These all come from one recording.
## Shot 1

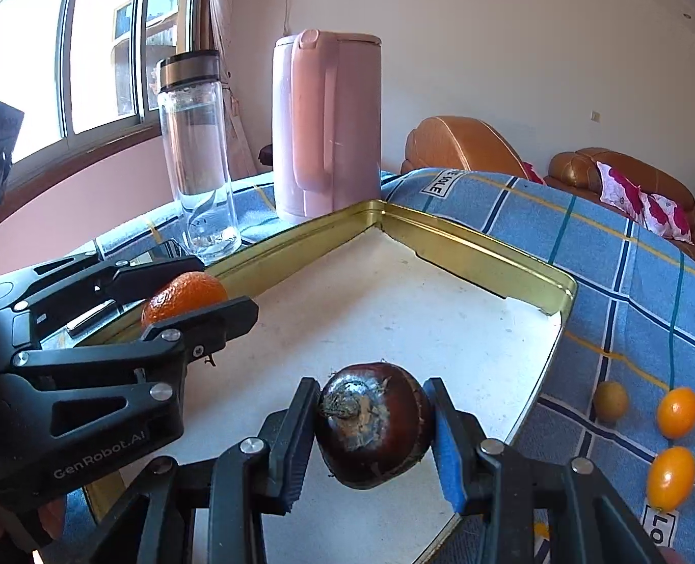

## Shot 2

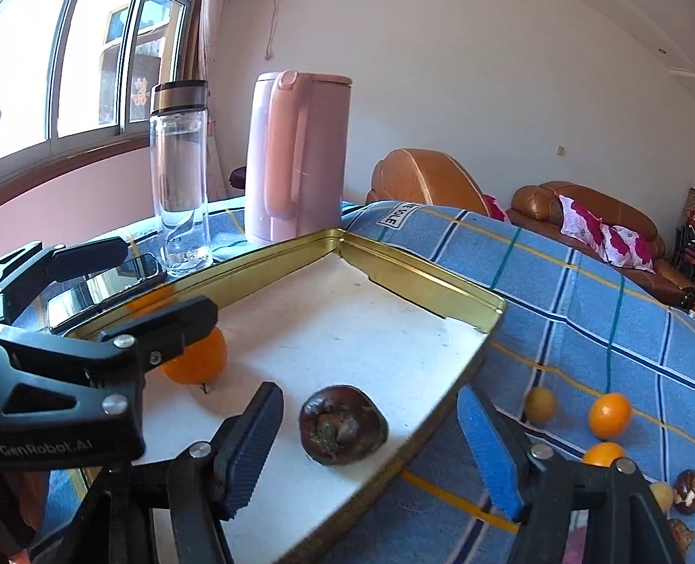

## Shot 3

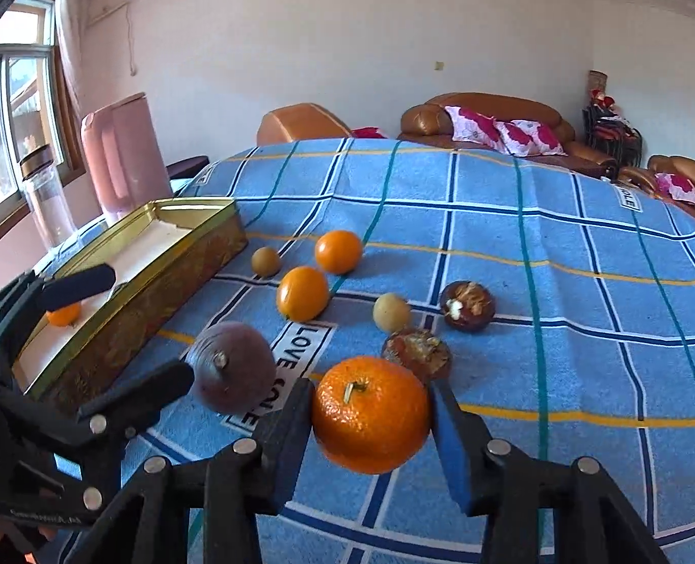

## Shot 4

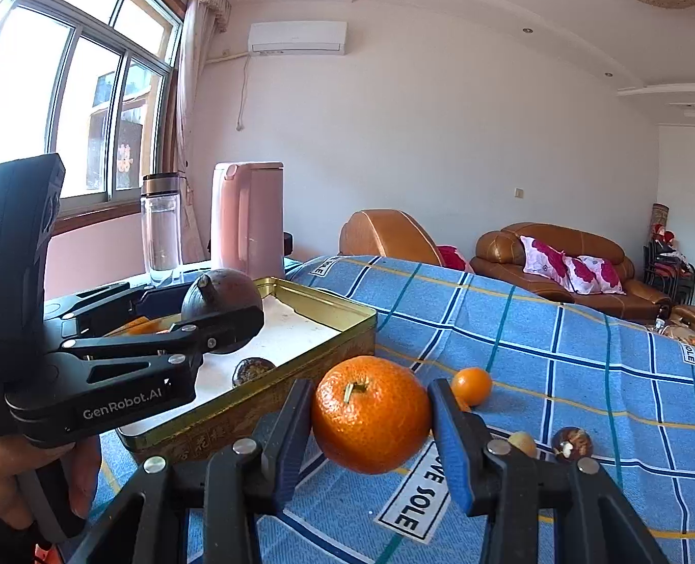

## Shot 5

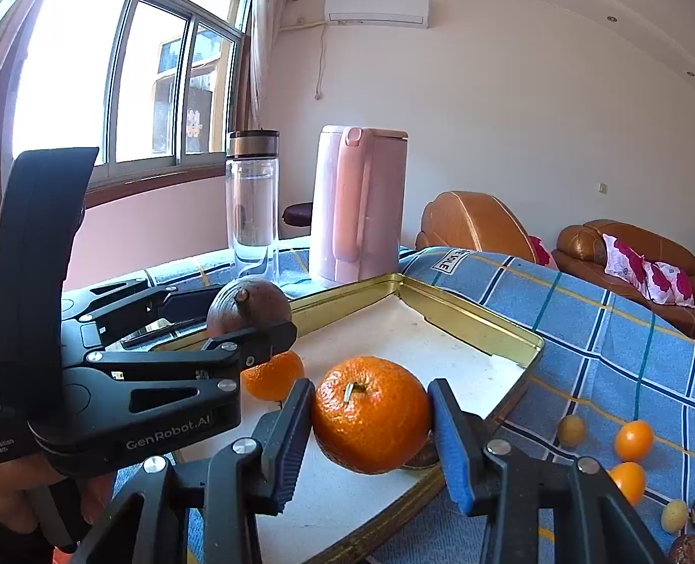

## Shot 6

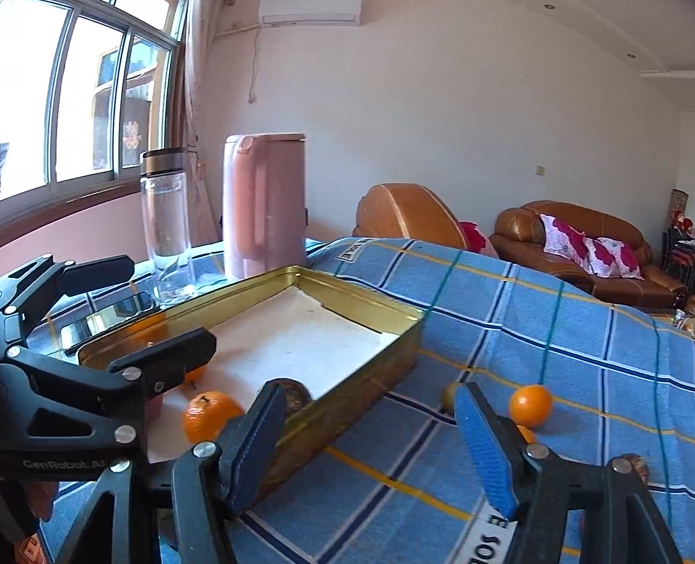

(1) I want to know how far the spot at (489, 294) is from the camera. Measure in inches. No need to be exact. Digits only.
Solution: 15
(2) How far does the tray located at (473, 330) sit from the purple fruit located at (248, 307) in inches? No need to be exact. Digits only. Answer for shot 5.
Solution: 9
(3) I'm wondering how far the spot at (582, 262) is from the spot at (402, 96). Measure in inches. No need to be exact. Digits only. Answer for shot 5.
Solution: 74
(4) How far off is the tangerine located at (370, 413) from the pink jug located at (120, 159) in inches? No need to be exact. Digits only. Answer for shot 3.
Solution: 20
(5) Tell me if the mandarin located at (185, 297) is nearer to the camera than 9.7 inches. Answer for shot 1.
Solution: Yep.
